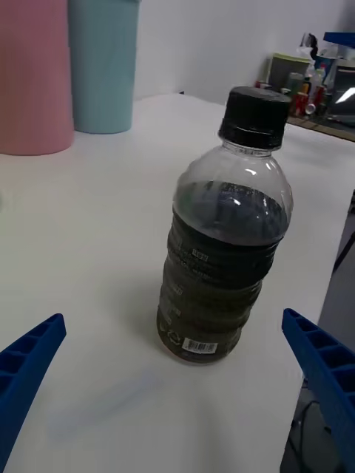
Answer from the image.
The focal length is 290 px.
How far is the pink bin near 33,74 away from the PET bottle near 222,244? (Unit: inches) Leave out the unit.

16.0

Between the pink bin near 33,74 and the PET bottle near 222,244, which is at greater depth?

pink bin

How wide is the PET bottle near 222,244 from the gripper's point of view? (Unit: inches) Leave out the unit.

2.5

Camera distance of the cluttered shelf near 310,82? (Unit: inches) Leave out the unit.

63.4

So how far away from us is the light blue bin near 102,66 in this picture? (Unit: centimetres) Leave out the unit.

50.1

